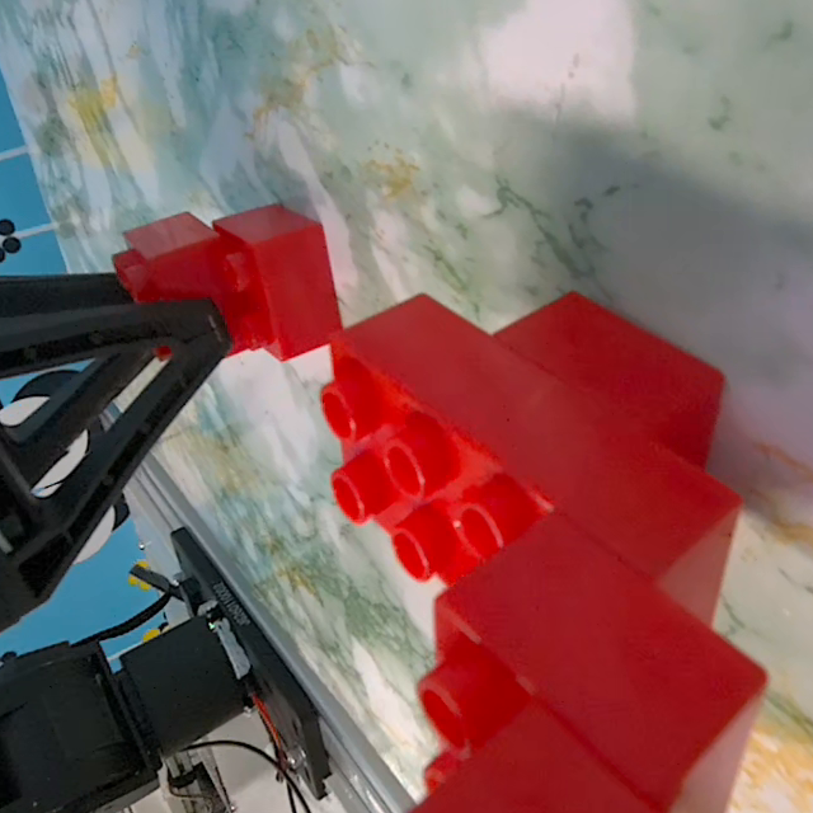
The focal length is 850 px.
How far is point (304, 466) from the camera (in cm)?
31.5
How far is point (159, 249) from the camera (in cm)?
22.8
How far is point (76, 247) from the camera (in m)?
0.56
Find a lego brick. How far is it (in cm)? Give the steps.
Position in the image: (555, 628)
Edge pixels: (436, 605), (749, 730)
Apparent size = √((749 − 436)² + (730 − 605)²) = 337 px
True size ≈ 3.4 cm
Distance = focal length × true size ÷ apparent size = 850 × 3.4 ÷ 337 = 8.6 cm
